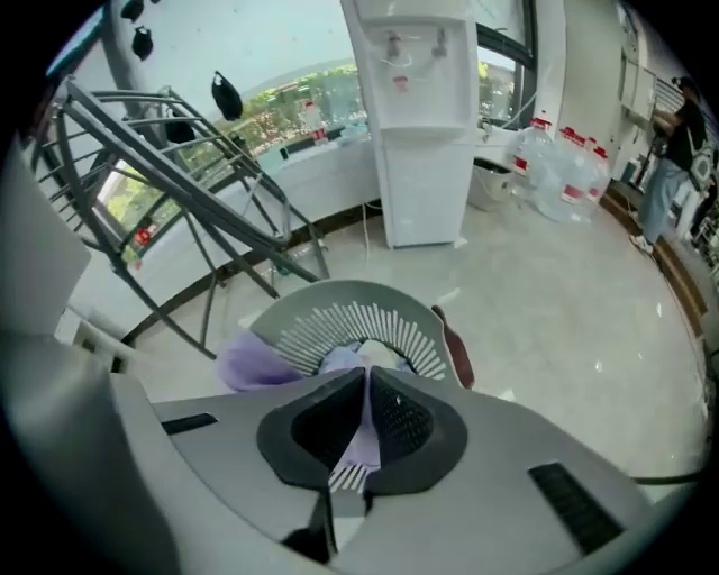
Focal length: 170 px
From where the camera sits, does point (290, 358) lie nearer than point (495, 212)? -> yes
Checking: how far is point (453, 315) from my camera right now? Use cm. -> 51cm
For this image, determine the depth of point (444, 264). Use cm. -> 63cm
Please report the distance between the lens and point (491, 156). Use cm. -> 75cm
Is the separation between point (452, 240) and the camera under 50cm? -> no
